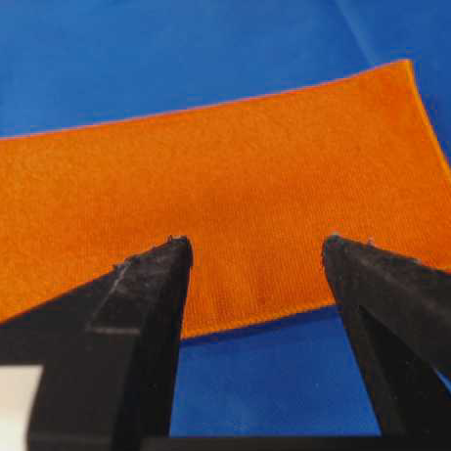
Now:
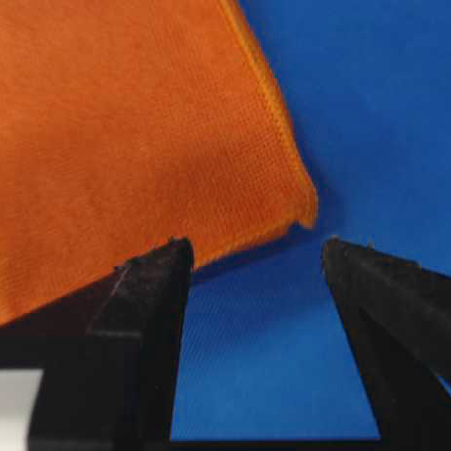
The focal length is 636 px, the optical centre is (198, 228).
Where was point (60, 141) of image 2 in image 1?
[293, 194]
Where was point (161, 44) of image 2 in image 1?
[370, 146]
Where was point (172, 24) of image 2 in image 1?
[379, 135]
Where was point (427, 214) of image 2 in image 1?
out of view
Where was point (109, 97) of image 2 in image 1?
[330, 172]
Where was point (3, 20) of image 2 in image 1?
[262, 119]
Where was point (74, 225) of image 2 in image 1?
[299, 246]
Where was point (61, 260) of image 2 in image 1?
[287, 267]
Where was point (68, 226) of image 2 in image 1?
[295, 246]
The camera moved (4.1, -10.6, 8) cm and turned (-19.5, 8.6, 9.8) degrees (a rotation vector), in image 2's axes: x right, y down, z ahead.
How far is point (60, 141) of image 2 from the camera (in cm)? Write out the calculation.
Match in image 1: (293, 194)
Lens distortion: small
Corrected for the turn = (293, 194) rotated by (19.5, -8.6, -9.8) degrees = (173, -43)
Shift in y = -43 − 141 = -184 px
Pixels from centre = -43 − 228 = -271 px
Depth = (focal length × move down − pixels from centre × move ahead) / shift = (636 × (-10.6) − (-271) × 8) / (-184) = (-6741.6 − (-2168)) / (-184) = -4573.6 / (-184) = 24.9 cm
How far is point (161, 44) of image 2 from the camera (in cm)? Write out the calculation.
Match in image 1: (370, 146)
Lens distortion: small
Corrected for the turn = (370, 146) rotated by (19.5, -8.6, -9.8) degrees = (247, -111)
Shift in y = -111 − 44 = -155 px
Pixels from centre = -111 − 228 = -339 px
Depth = (focal length × move down − pixels from centre × move ahead) / shift = (636 × (-10.6) − (-339) × 8) / (-155) = (-6741.6 − (-2712)) / (-155) = -4029.6 / (-155) = 26.0 cm
